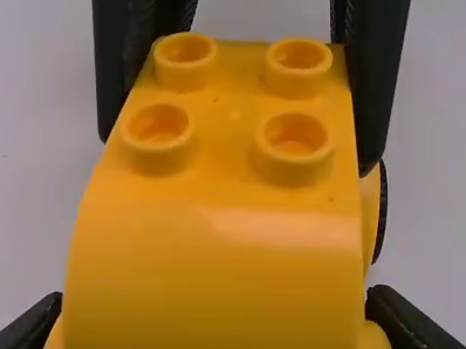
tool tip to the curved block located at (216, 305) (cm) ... 4.3
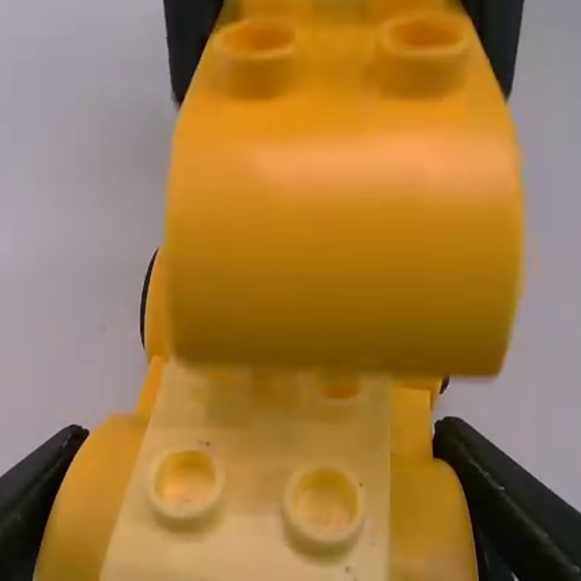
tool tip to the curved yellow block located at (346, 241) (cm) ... 5.7
